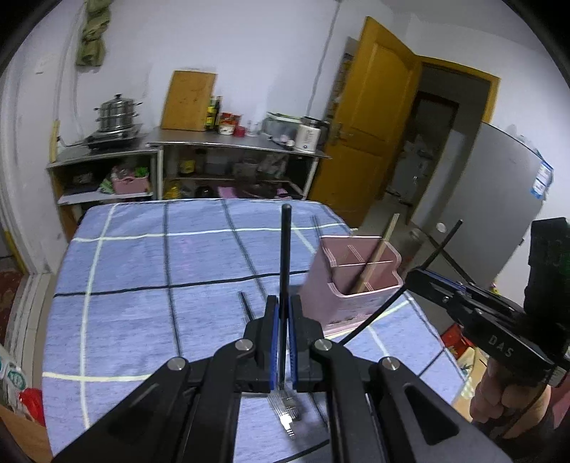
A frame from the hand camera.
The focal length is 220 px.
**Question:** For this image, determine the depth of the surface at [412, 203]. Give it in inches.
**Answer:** 135.0 in.

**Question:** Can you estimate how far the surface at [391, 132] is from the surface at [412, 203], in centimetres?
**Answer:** 230.5 cm.

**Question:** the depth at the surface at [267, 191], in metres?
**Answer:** 1.494 m.

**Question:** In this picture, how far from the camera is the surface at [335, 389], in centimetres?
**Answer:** 5.7 cm.

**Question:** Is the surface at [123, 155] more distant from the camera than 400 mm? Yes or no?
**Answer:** Yes.

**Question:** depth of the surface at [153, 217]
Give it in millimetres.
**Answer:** 472 mm.

